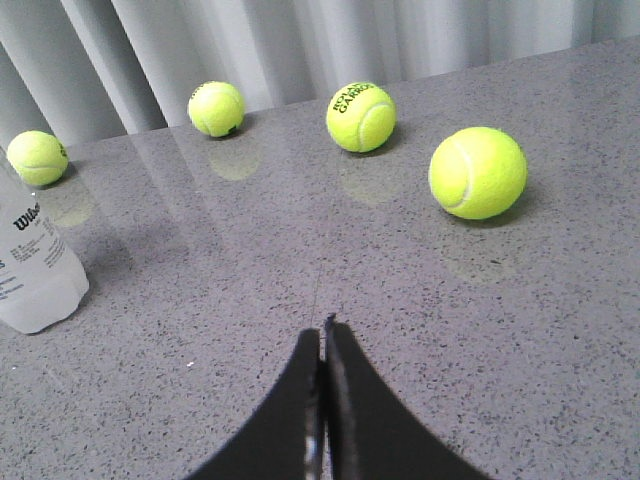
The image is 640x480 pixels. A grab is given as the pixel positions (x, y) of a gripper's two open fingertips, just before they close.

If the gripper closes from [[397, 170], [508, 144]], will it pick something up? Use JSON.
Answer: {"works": false, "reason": "slips"}

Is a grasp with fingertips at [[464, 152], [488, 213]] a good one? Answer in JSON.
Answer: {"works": true}

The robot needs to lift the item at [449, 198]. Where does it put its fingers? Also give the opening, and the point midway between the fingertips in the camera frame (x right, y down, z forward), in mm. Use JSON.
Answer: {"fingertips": [[418, 190], [542, 165]], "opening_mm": 85, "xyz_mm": [115, -36, 349]}

